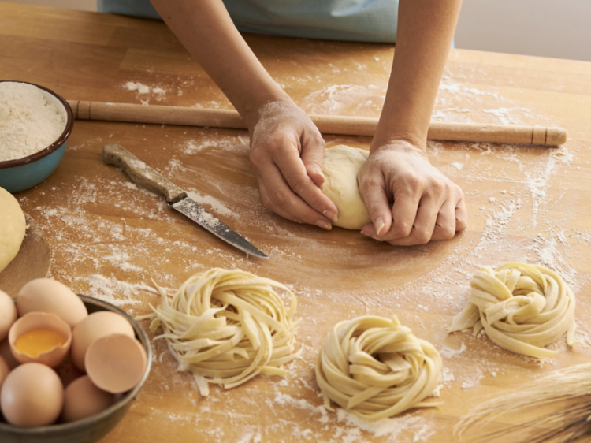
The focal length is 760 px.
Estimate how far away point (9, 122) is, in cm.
79.9
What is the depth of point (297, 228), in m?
0.815
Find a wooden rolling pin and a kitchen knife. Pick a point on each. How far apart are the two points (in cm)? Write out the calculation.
Wooden rolling pin: pixel (320, 120), depth ≈ 92.6 cm
Kitchen knife: pixel (173, 196), depth ≈ 81.0 cm
Offset across the image ≈ 18.7 cm
Depth offset = 92.6 - 81.0 = 11.6 cm
Straight-line distance = sqrt(offset across the image^2 + depth offset^2) = sqrt(18.7^2 + 11.6^2) = 22.0 cm
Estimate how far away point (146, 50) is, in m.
1.041
